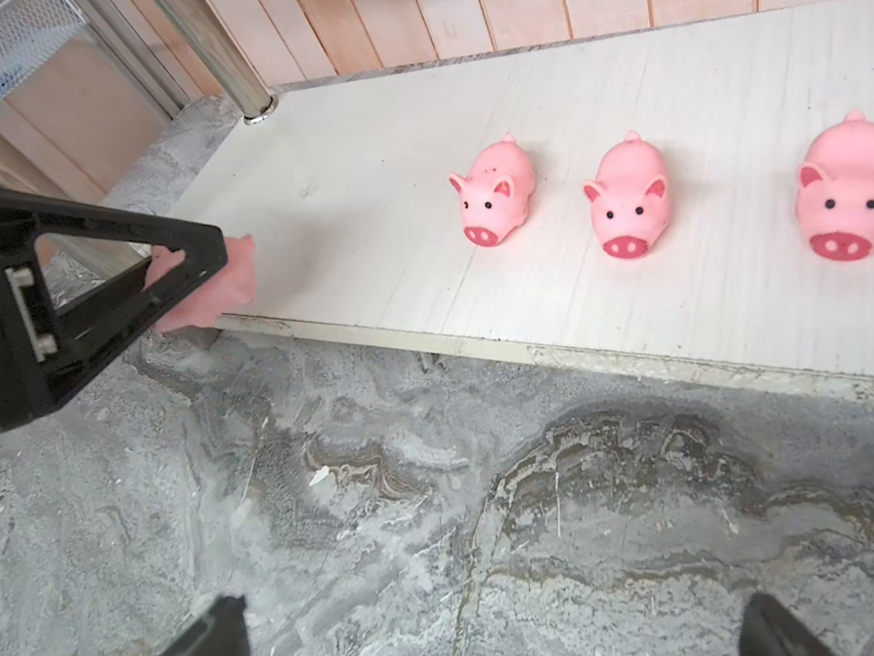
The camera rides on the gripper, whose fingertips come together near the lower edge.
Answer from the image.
- How far should I advance the hand so its fingertips are level with the pink pig at (x=858, y=179)?
- around 12.3 cm
- sideways offset the pink pig at (x=858, y=179) vs gripper
- right by 11.9 cm
